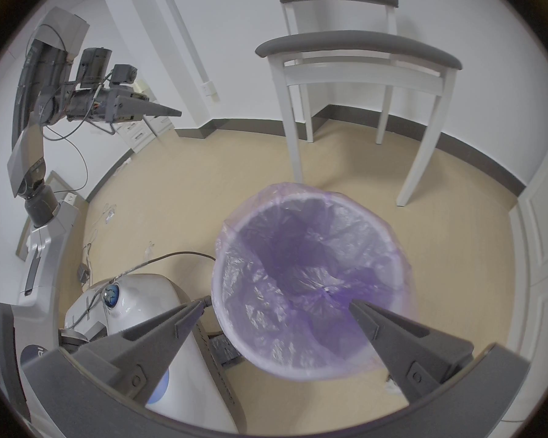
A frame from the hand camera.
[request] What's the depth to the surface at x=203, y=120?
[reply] ~102.6 cm
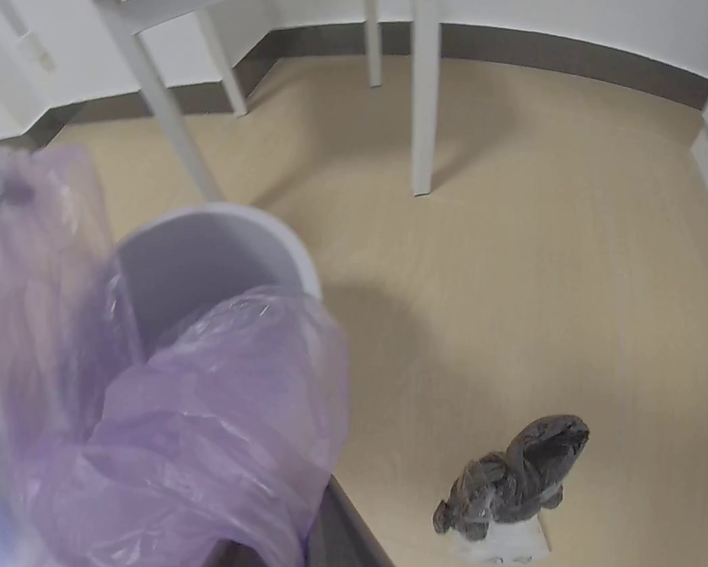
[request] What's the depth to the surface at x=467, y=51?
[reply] ~78.3 cm
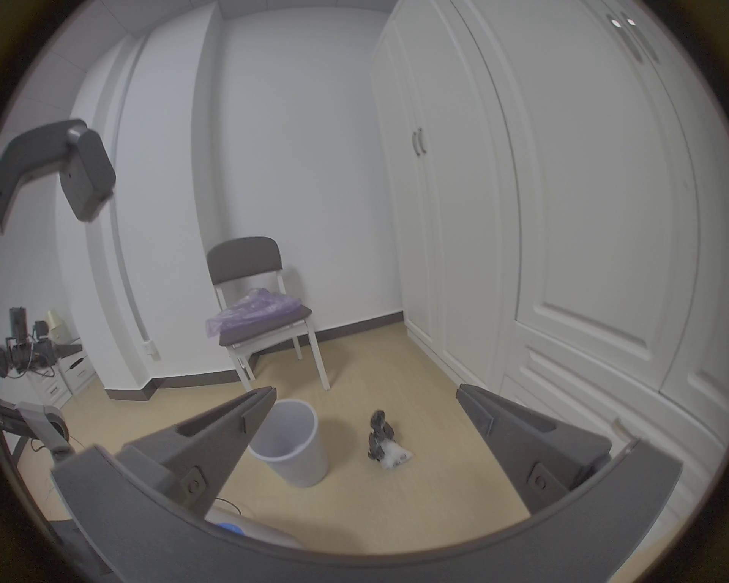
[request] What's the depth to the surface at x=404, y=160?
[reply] ~80.7 cm
